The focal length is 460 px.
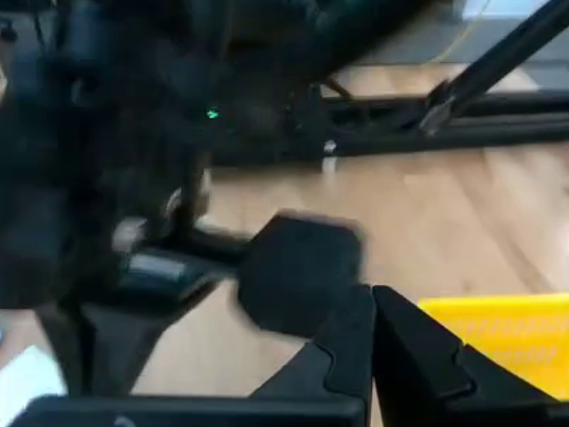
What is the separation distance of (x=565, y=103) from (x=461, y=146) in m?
0.141

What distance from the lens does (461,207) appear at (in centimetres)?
36.6

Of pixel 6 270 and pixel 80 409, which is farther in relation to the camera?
pixel 6 270

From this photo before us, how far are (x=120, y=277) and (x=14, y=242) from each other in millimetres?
64

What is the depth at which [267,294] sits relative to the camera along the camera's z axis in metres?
0.146

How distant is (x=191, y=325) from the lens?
0.284m

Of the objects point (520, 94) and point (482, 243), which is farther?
point (520, 94)

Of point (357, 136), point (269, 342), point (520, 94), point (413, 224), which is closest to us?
point (269, 342)

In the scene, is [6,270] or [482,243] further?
[482,243]

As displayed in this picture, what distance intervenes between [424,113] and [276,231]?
28.7cm

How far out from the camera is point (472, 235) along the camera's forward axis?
34.1 cm

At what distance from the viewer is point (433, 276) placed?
12.23 inches

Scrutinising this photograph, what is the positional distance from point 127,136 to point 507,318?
0.663 ft

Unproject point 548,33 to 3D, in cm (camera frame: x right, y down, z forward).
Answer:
(21.5, -14.8, 35.3)

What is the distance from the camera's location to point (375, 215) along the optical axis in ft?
1.176

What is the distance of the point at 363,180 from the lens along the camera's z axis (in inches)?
15.42

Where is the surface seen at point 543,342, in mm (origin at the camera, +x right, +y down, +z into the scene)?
(144, 71, 236)

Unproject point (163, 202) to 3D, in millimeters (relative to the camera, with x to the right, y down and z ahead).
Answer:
(-39, -3, 152)

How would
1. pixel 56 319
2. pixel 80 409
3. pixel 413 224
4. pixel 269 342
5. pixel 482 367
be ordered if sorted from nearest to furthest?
pixel 80 409 < pixel 482 367 < pixel 56 319 < pixel 269 342 < pixel 413 224

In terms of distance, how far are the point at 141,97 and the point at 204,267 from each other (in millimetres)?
64

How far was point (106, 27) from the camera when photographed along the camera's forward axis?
120mm

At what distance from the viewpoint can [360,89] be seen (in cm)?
50.0

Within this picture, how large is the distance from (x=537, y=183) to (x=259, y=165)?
25.2 centimetres
